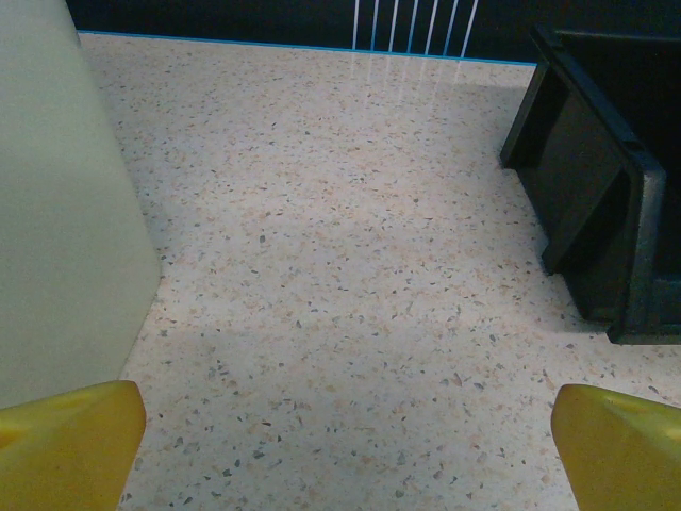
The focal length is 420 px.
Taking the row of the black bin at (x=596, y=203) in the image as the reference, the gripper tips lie below it.
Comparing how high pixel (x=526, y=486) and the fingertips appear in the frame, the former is lower.
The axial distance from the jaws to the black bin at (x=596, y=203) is 104mm.
